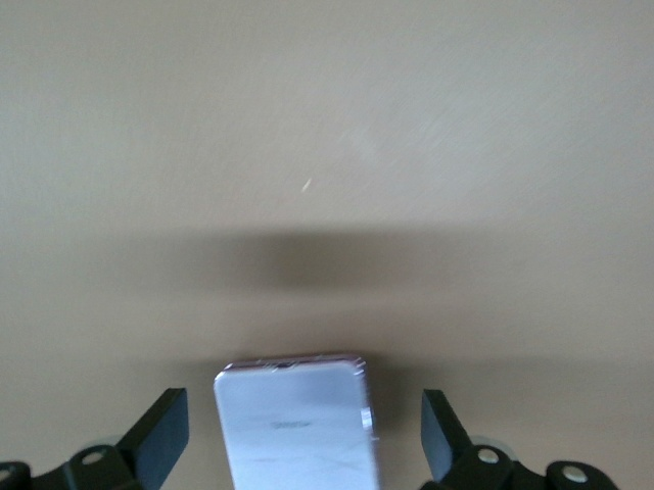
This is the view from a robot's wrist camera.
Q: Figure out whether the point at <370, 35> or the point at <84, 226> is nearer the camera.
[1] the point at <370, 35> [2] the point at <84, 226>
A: 1
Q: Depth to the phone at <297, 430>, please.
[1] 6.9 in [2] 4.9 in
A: 1
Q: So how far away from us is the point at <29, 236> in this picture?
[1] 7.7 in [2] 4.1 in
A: 1
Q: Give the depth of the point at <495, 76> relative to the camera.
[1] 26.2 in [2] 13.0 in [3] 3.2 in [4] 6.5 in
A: 4
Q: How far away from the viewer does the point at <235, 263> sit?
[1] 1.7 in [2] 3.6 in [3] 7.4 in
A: 3
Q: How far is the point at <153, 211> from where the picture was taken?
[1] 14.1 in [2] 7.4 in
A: 2
